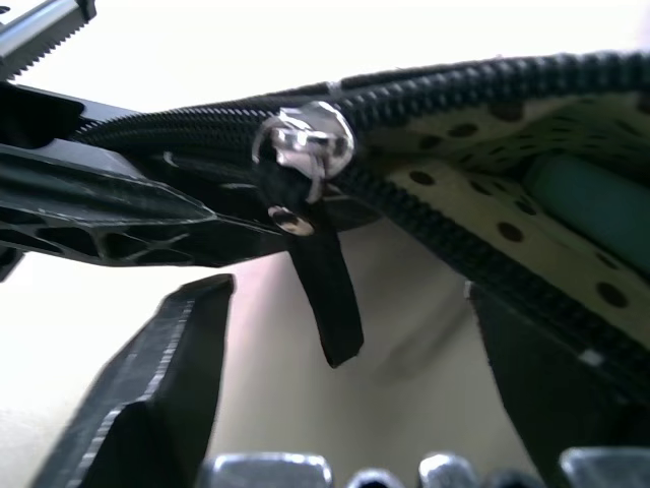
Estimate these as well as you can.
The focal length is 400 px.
1. Give me the depth of point (33, 237). Answer in a sentence.
The distance between the camera and point (33, 237) comes out to 89 mm.
2. How far from point (222, 207) is point (47, 179)? Answer in a sentence.
The segment joining point (47, 179) and point (222, 207) has a length of 35 mm.
3. How far into the scene is point (65, 179), counting from the camera? Answer in a sentence.
Point (65, 179) lies at roughly 80 mm from the camera.
